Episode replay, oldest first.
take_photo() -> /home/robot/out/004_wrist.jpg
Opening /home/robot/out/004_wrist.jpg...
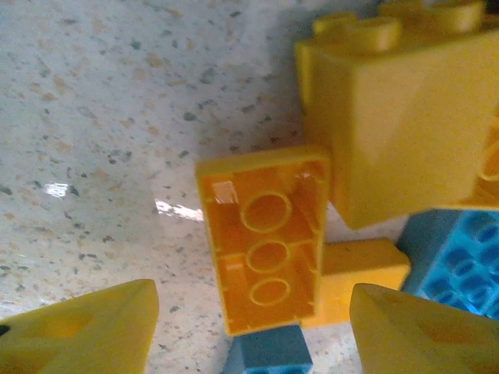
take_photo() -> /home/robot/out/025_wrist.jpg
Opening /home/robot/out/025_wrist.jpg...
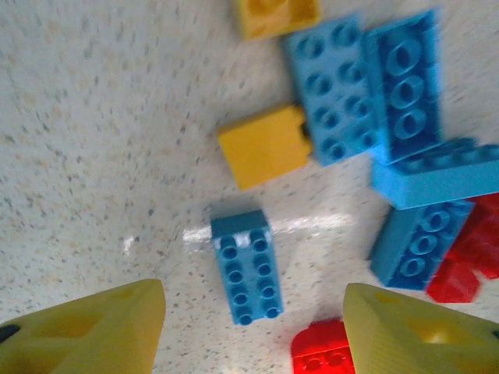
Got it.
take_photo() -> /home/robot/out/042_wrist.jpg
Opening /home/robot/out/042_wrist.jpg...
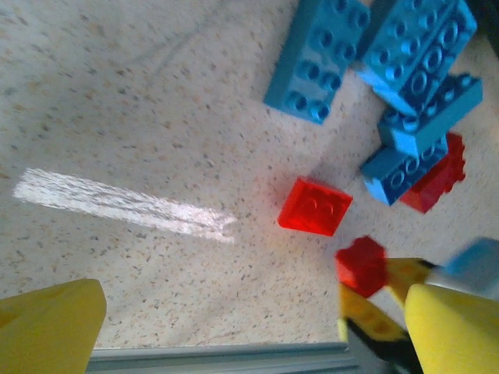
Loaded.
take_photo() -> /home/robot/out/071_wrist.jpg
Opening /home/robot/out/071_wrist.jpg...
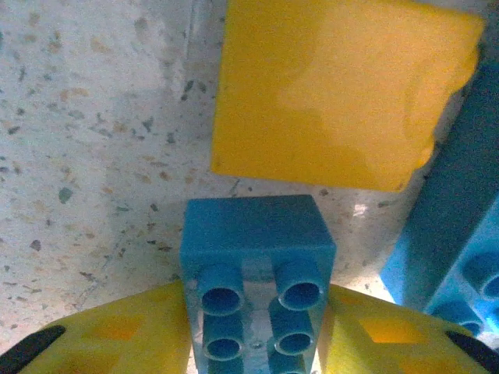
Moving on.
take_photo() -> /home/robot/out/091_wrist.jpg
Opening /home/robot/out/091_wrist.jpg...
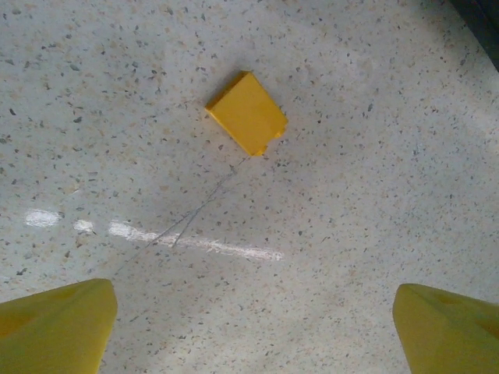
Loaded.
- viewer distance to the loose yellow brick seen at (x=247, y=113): 172 mm
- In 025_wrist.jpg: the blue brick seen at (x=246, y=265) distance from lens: 166 mm
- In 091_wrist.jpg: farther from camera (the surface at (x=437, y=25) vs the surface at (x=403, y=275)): the surface at (x=403, y=275)
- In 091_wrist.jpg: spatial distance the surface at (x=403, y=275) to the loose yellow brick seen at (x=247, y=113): 240 mm
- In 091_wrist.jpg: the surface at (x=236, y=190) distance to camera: 204 mm
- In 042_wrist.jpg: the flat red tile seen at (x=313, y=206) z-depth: 194 mm
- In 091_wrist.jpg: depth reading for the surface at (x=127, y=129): 168 mm
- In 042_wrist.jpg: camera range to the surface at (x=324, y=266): 264 mm
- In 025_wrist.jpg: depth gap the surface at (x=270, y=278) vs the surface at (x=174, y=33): 37 mm
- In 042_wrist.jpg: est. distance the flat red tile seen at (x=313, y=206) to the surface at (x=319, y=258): 82 mm
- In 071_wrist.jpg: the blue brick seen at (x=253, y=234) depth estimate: 63 mm
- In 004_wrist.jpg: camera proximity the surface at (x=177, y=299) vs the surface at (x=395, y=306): the surface at (x=395, y=306)
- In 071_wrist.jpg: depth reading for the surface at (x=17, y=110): 60 mm
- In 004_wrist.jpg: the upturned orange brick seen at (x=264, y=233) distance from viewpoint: 82 mm
